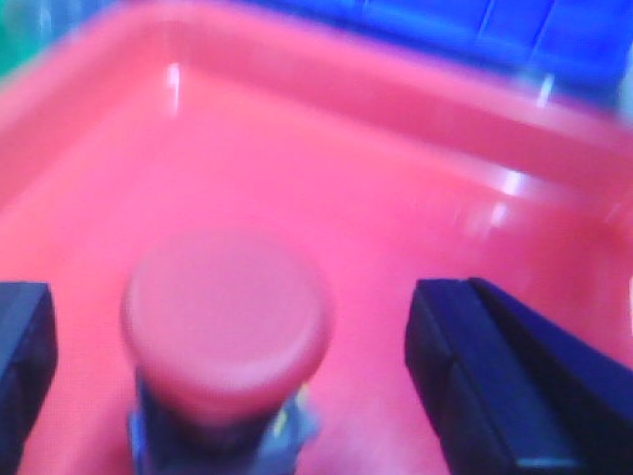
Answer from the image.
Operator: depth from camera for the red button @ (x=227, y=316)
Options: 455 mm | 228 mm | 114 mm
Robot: 114 mm
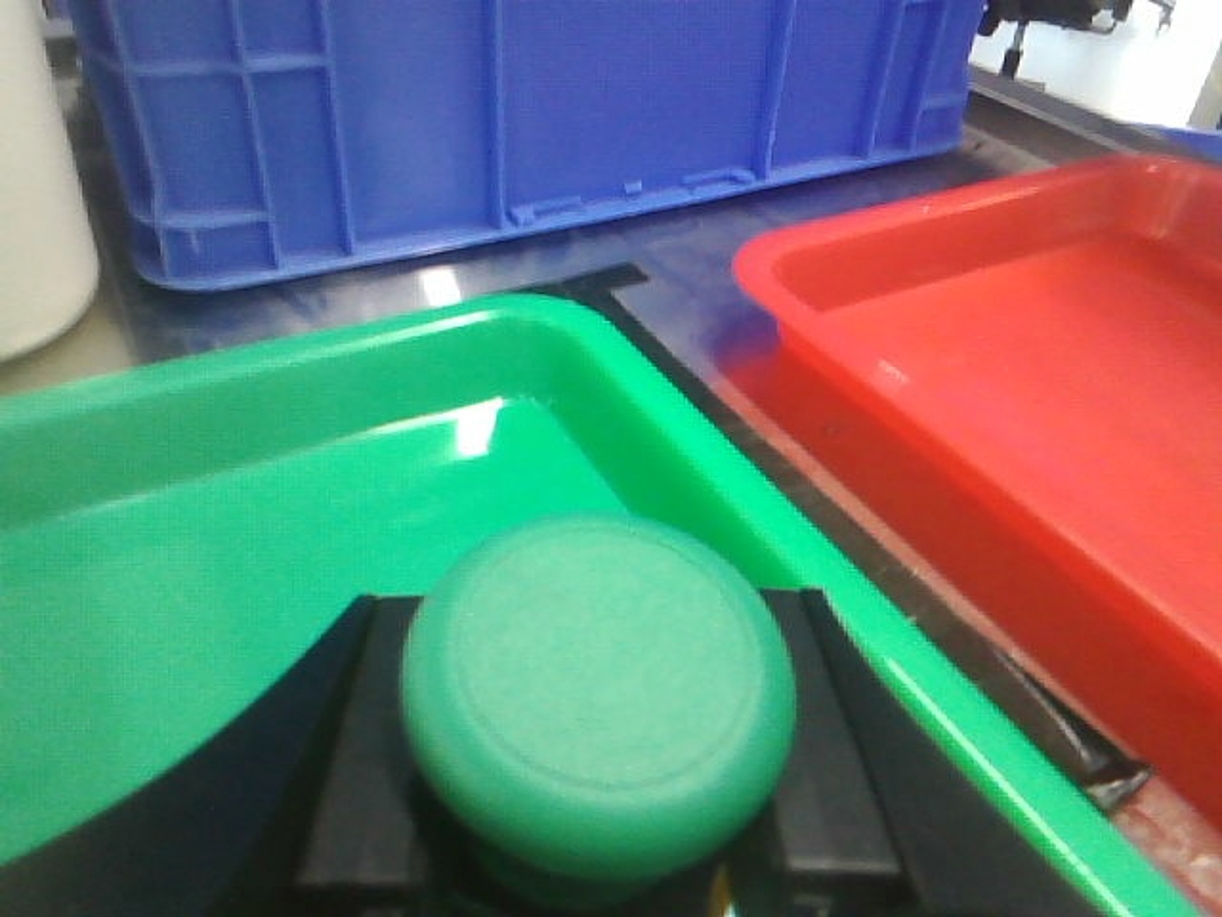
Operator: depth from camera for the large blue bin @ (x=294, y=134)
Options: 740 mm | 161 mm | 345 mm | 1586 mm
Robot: 345 mm
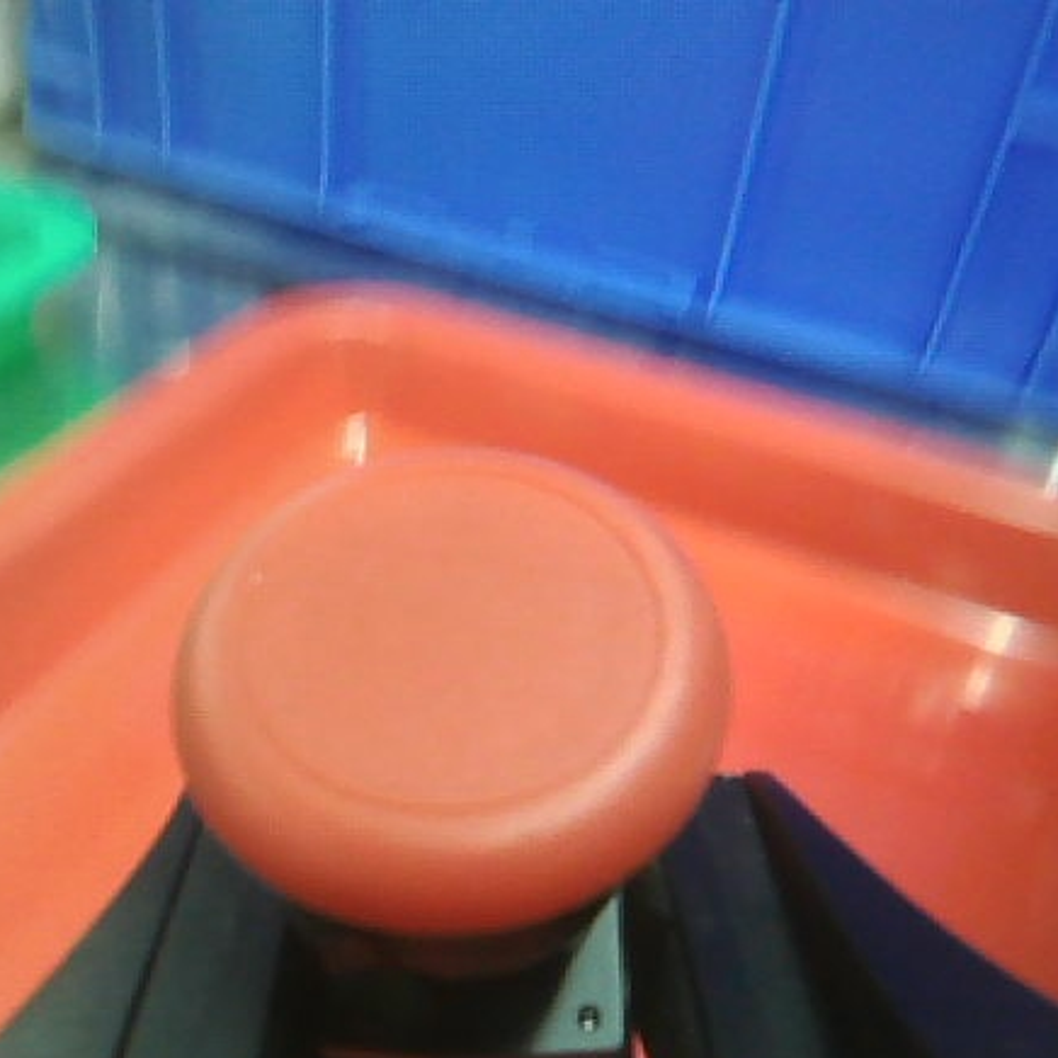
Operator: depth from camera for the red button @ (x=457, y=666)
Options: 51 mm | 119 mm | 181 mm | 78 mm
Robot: 78 mm
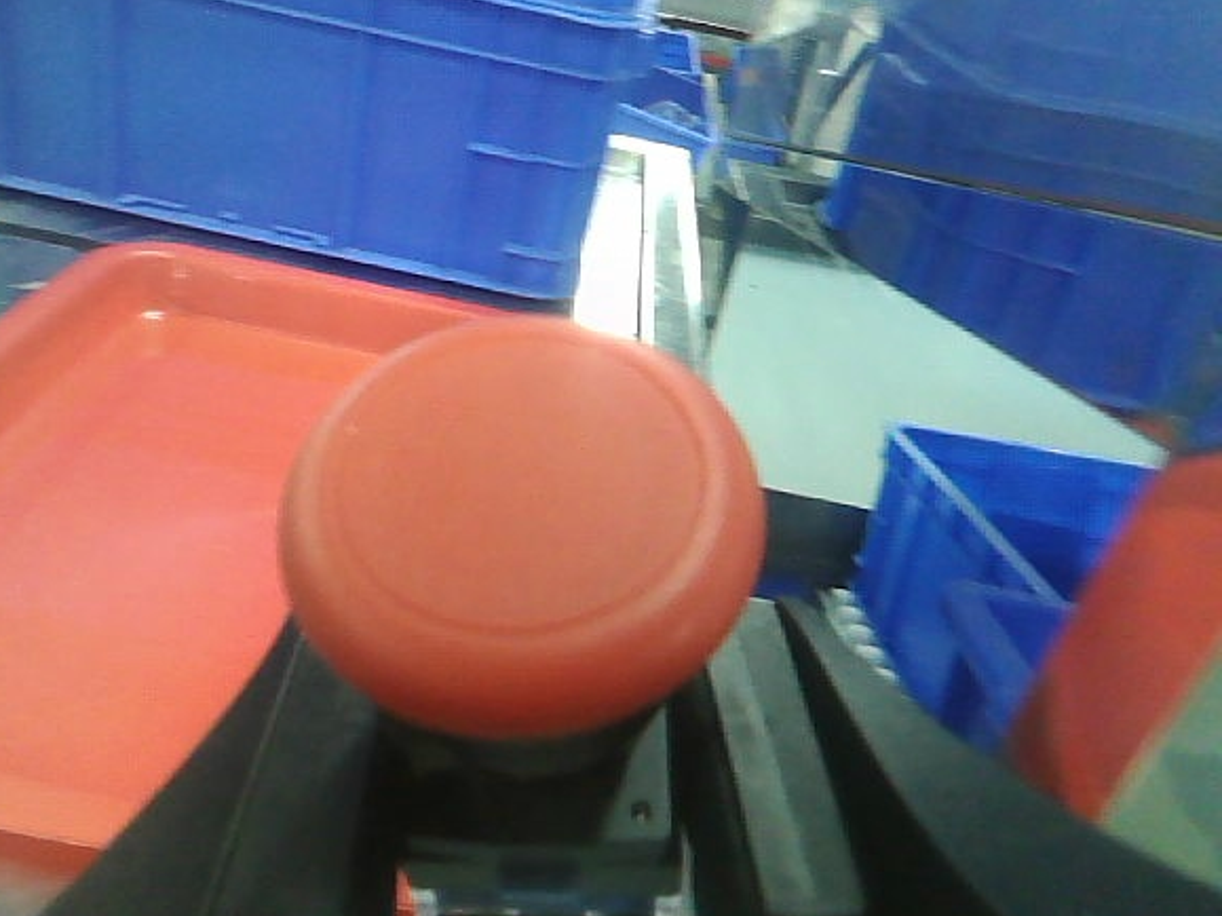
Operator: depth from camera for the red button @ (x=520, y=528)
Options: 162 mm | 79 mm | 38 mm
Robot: 79 mm
